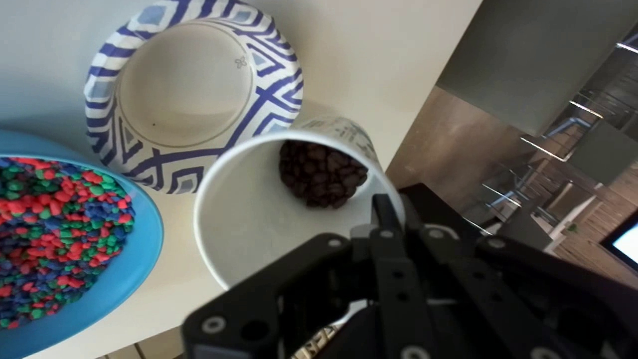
Need the farther of the point at (235, 167) and the point at (589, 111) from the camera.

The farther one is the point at (589, 111).

Estimate depth: the point at (50, 216). Round it.

I'd estimate 23 cm.

Which is further into the scene, the point at (535, 170) or the point at (325, 138)?

The point at (535, 170) is the farther one.

What's the depth to the point at (388, 89)? Round it.

The camera is 41 cm from the point at (388, 89).

is the point at (158, 304) further away than 79 cm from cam
Yes or no?

no

